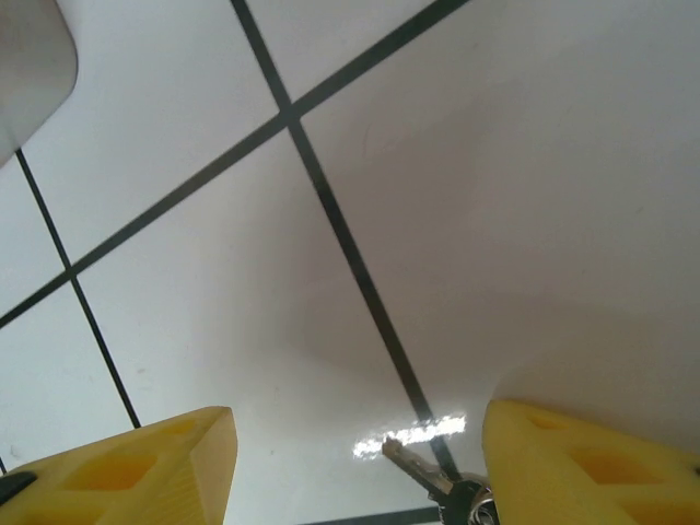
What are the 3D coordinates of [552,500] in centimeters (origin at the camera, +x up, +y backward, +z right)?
(-3.4, -6.3, 3.0)

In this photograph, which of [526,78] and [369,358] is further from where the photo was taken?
[369,358]

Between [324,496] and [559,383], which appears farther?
[324,496]

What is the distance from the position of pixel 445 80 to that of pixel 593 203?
0.036 m

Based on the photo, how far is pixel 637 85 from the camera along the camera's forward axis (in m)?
0.071

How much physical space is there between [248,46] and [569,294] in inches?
3.51

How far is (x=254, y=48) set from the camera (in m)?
0.101

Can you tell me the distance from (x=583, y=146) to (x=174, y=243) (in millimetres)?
103

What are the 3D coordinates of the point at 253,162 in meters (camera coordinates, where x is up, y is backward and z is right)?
(0.026, -0.106, -0.024)

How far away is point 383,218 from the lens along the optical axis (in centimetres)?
9.4

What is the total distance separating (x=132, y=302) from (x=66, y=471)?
0.248 ft

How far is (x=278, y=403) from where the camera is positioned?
4.55 inches

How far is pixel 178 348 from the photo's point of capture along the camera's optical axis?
0.128 meters

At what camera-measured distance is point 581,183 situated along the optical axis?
7.7 cm

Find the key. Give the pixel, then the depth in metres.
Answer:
(413, 458), 0.101 metres

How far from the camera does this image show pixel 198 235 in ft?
0.385

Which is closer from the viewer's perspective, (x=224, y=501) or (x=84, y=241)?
(x=224, y=501)

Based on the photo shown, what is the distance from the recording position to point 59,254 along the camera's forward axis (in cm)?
14.5
